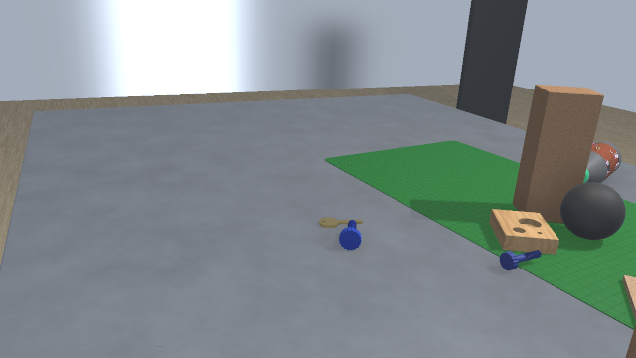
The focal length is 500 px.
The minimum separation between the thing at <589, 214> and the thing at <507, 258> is 0.08 metres.
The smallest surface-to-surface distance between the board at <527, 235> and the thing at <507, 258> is 0.02 metres.
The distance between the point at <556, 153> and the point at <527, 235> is 0.12 metres.
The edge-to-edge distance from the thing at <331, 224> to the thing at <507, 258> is 0.16 metres.
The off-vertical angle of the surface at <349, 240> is 0°.
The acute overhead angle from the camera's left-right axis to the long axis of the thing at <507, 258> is 26°.
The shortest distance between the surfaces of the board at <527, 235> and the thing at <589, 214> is 0.02 metres.
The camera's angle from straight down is 70°.
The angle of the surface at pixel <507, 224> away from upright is 89°.
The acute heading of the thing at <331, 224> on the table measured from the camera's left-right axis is 9°.
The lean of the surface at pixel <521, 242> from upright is 0°.
